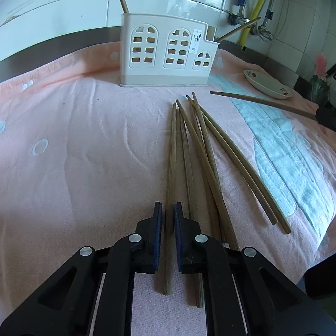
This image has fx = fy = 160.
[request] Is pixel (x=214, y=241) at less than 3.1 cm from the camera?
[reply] no
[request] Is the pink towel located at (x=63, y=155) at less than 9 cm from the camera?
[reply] no
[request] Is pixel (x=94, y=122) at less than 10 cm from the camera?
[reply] no
